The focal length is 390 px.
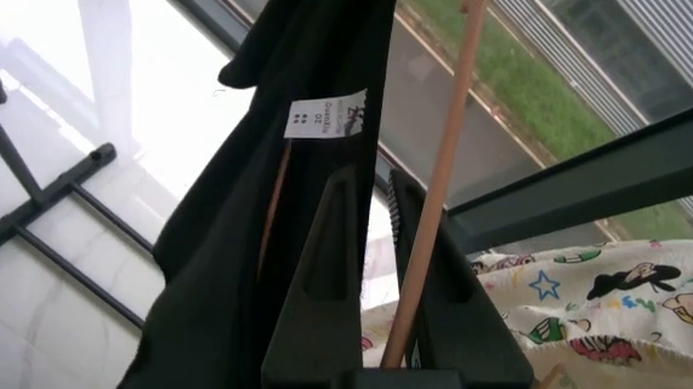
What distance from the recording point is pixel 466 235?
113.7 centimetres

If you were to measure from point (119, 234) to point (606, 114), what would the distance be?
43.82 inches

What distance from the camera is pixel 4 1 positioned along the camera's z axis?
95.7 centimetres

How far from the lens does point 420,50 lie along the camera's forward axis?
93.7 centimetres

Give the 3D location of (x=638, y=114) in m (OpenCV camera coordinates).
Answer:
(0.593, -0.163, 0.798)

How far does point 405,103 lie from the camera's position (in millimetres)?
1047

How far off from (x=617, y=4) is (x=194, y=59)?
3.262 ft

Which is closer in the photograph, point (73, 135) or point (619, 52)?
point (619, 52)

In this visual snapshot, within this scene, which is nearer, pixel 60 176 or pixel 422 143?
pixel 60 176

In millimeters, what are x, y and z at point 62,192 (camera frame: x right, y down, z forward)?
(-642, -6, 866)

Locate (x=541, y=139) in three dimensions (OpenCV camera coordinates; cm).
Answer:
(45.7, -12.8, 92.2)

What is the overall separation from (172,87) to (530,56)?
34.80 inches

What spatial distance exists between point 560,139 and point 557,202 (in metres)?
0.144

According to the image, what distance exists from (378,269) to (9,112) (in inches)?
39.87

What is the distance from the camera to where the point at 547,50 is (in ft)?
2.580

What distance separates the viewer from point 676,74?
0.716m

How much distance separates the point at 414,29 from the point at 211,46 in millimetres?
608

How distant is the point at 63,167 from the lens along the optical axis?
898mm

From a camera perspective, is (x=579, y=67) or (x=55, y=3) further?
(x=55, y=3)

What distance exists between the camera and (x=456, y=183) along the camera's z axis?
1.142 meters

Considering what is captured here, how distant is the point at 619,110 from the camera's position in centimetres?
81.4
